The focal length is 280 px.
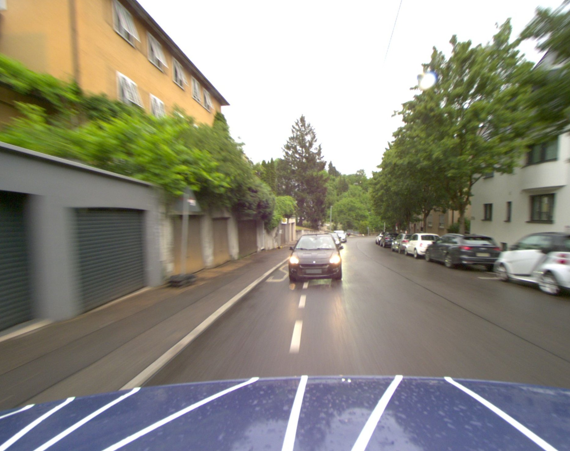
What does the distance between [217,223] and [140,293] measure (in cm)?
568

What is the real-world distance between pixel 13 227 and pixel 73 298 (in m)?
1.55

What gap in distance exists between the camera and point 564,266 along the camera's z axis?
5.74m

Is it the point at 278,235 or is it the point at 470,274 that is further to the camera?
the point at 278,235

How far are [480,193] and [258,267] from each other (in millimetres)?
17786

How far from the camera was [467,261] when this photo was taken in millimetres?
10119

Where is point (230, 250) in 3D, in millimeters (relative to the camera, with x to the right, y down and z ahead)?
(-2626, 1226, 13927)

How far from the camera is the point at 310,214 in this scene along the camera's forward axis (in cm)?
5105

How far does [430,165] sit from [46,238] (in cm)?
1412

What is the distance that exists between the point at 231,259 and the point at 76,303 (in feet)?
28.4

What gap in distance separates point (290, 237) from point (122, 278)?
26.9 meters

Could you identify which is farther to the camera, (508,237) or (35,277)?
(508,237)

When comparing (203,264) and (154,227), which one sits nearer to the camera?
(154,227)

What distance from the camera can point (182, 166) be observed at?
893cm

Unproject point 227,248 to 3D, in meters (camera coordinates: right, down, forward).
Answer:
(-2.72, 1.10, 13.60)

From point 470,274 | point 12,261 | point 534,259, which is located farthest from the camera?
point 470,274

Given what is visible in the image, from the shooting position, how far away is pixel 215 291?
26.4ft

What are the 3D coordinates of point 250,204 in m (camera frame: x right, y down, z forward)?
(-1.60, -1.01, 13.67)

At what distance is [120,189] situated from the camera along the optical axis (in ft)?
21.2

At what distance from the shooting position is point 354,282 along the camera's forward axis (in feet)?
28.7

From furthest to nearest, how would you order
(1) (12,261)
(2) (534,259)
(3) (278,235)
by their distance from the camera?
(3) (278,235) > (2) (534,259) > (1) (12,261)

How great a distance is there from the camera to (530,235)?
47.5 ft

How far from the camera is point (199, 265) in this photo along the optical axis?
34.6 feet
